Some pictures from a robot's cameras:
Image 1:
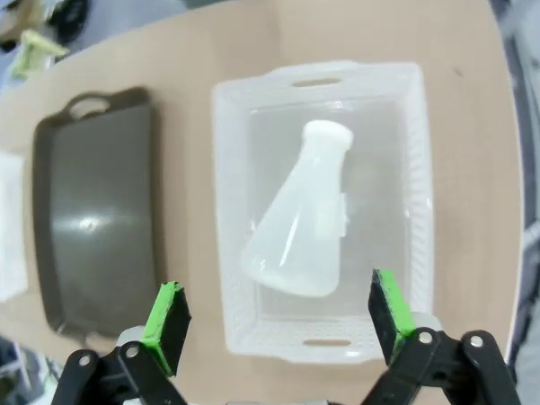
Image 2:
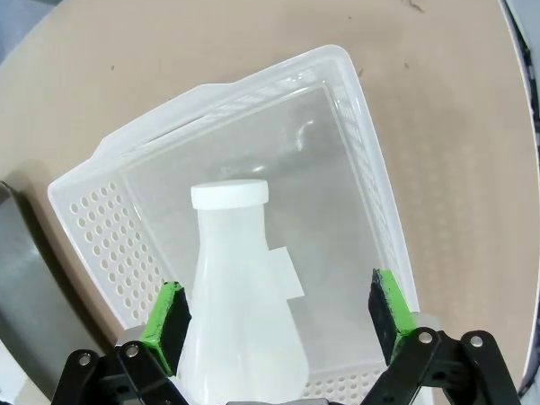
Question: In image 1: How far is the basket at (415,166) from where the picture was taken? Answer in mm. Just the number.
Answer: 316

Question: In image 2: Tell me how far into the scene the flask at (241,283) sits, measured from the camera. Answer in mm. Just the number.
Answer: 207

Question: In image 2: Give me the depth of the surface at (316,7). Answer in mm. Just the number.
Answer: 196

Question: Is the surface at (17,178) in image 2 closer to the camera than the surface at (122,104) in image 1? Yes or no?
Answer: yes

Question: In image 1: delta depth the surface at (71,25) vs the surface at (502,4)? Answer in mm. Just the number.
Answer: 568

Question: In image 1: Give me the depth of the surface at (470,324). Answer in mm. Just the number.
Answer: 330

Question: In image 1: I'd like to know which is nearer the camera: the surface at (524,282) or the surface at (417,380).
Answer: surface at (417,380)

